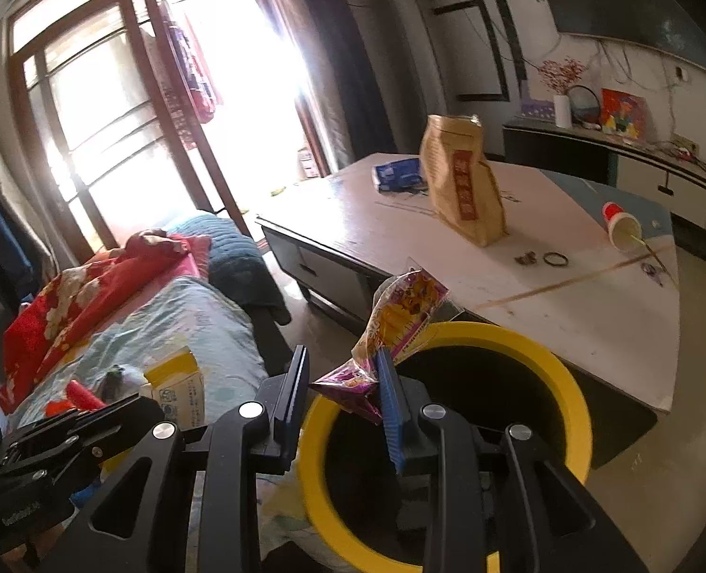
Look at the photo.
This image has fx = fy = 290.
- Between pixel (x=279, y=496) and pixel (x=509, y=93), how much farther out is the latter? A rough figure will do. Tell me briefly.
- Behind pixel (x=279, y=496), at a greater camera distance, sits pixel (x=509, y=93), by 129 centimetres.
- pixel (x=412, y=472) or pixel (x=439, y=266) nearer to camera
Tell me briefly.
- Of pixel (x=439, y=266) and pixel (x=412, y=472), the one nearer the lens is pixel (x=412, y=472).
- camera-to-pixel (x=387, y=233) minus camera-to-pixel (x=497, y=450)? A rough figure will do. Tell me briefly.
- Relative to pixel (x=497, y=450), pixel (x=387, y=233) is further back by 62 centimetres.
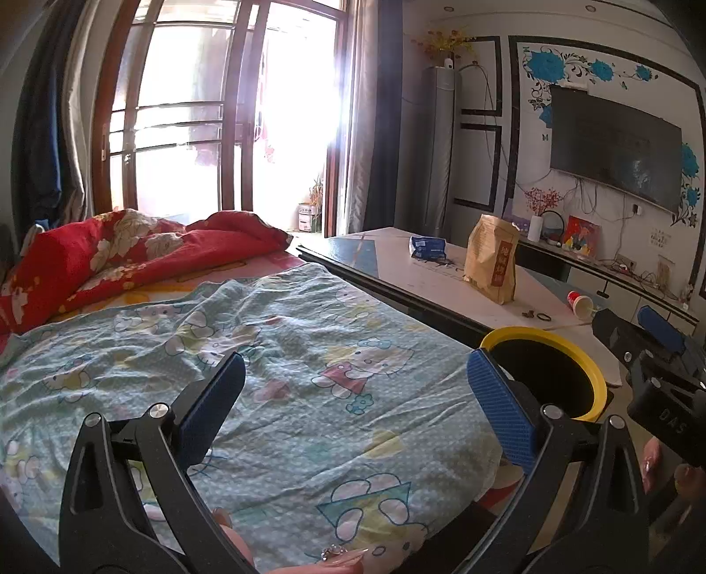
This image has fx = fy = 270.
- pixel (x=374, y=140) or pixel (x=457, y=281) nearer to camera
Tell me briefly.
- Of pixel (x=457, y=281) and pixel (x=374, y=140), the one nearer the lens is pixel (x=457, y=281).
- camera-to-pixel (x=188, y=107) minus camera-to-pixel (x=430, y=289)? A rough figure will do. Tell me briefly.
- Relative to pixel (x=430, y=289), pixel (x=188, y=107) is further back by 32 centimetres.
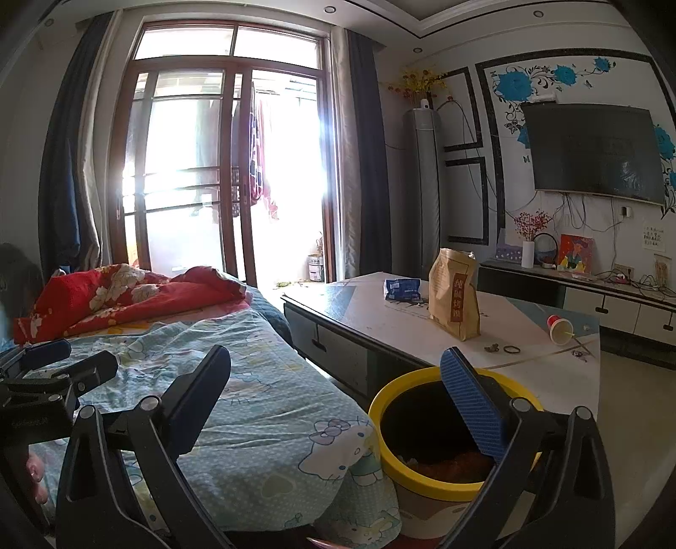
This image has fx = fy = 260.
- pixel (x=253, y=194) or pixel (x=180, y=294) nearer to camera
Tell me briefly.
- Of pixel (x=180, y=294) and pixel (x=253, y=194), the one nearer the lens is pixel (x=180, y=294).
- camera-to-pixel (x=413, y=214) minus camera-to-pixel (x=200, y=210)? A rough figure will do. Tell me briefly.
- Relative to pixel (x=200, y=210), pixel (x=413, y=214) is further back by 61 centimetres.
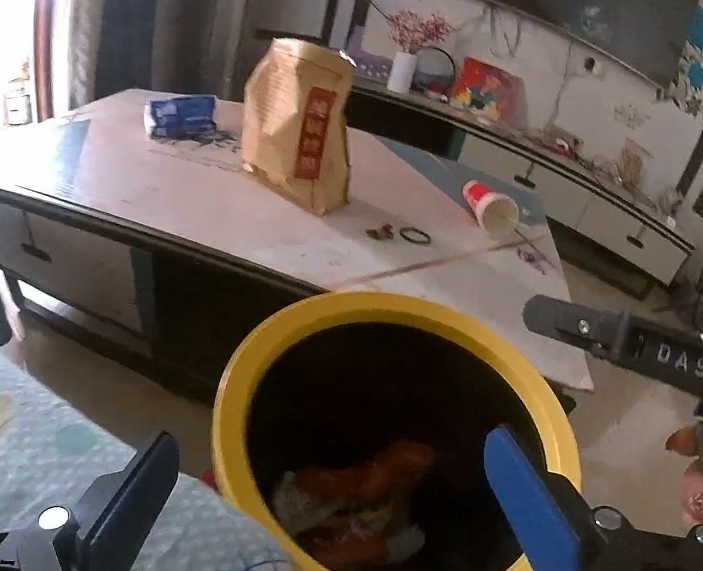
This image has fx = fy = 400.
- pixel (x=580, y=334) or pixel (x=83, y=58) nearer to camera
Tell me briefly.
- Of pixel (x=83, y=58) and pixel (x=580, y=334), the one nearer the lens is pixel (x=580, y=334).
